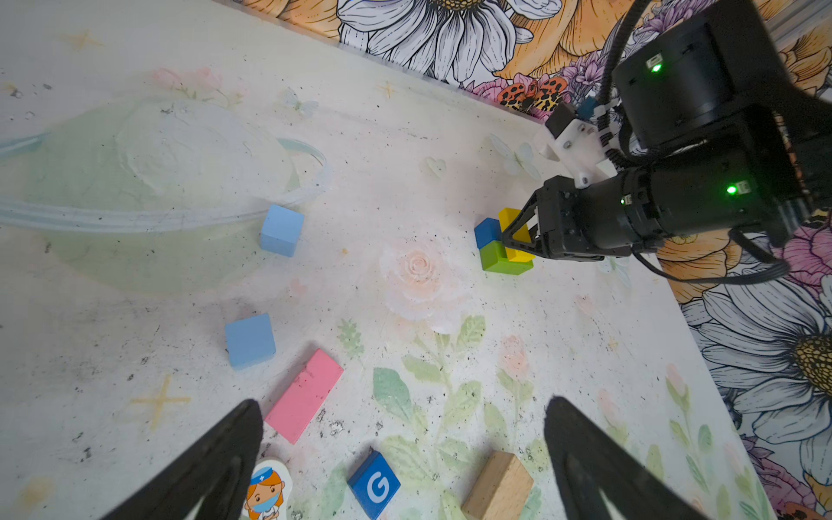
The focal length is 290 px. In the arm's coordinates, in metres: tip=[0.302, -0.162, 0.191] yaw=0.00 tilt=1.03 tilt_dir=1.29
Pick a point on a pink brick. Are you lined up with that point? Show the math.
Pink brick: at (304, 394)
Spot straight below the gripper: (311, 422)
Offset right in the picture ≈ -0.010 m
Offset up in the picture ≈ 0.018 m
Picture right, in the arm's axes = (cos(yaw), sin(yaw)) = (cos(0.00), sin(0.00)) = (1.000, 0.000)
Picture up, in the arm's axes = (-sin(yaw), cos(yaw)) = (0.000, 1.000)
Move = offset right · picture right + offset up · picture up = -0.010 · (1.000, 0.000) + 0.018 · (0.000, 1.000) = (-0.010, 0.018) m
New position = tip + move = (0.302, -0.162) + (-0.010, 0.018) = (0.292, -0.144) m
Length of the move = √((-0.010)² + 0.018²) = 0.021 m
Lined up (within 0.02 m)? 0.021 ≥ 0.02, so no
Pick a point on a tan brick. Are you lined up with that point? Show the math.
Tan brick: at (497, 486)
Spot straight below the gripper: (311, 422)
Offset right in the picture ≈ 0.159 m
Offset up in the picture ≈ -0.047 m
Picture right, in the arm's axes = (cos(yaw), sin(yaw)) = (cos(0.00), sin(0.00)) = (1.000, 0.000)
Picture up, in the arm's axes = (-sin(yaw), cos(yaw)) = (0.000, 1.000)
Move = offset right · picture right + offset up · picture up = 0.159 · (1.000, 0.000) + (-0.047) · (0.000, 1.000) = (0.159, -0.047) m
New position = tip + move = (0.302, -0.162) + (0.159, -0.047) = (0.461, -0.209) m
Length of the move = √(0.159² + (-0.047)²) = 0.166 m
Lined up (within 0.02 m)? 0.166 ≥ 0.02, so no
